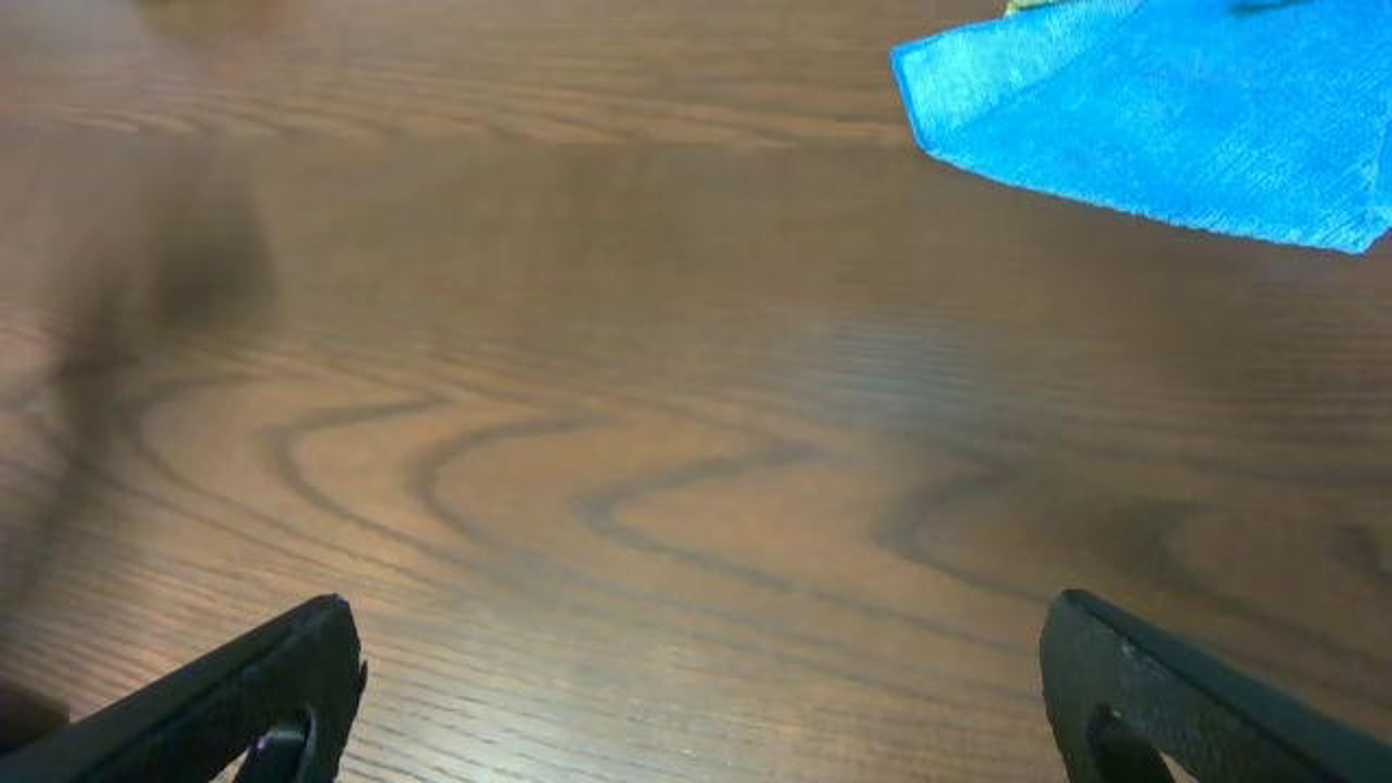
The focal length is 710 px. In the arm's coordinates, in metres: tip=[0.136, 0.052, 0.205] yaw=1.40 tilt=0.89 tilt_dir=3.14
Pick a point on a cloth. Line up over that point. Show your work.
Cloth: at (1190, 112)
Where the gripper would land: (798, 701)
Error right in the picture ≈ 0.204 m
Error up in the picture ≈ 0.257 m
Picture right, in the arm's axes = (cos(yaw), sin(yaw)) = (cos(1.40), sin(1.40)) = (0.170, 0.985)
Picture up, in the arm's axes = (-sin(yaw), cos(yaw)) = (-0.985, 0.170)
Move = error right * picture right + error up * picture up = 0.204 * (0.170, 0.985) + 0.257 * (-0.985, 0.170) = (-0.218, 0.245) m
Goal = tip + move = (0.136, 0.052) + (-0.218, 0.245) = (-0.082, 0.297) m
Distance to move = sqrt((-0.218)^2 + 0.245^2) = 0.328 m
Lined up already (within 0.02 m)? 0.328 >= 0.02, so no
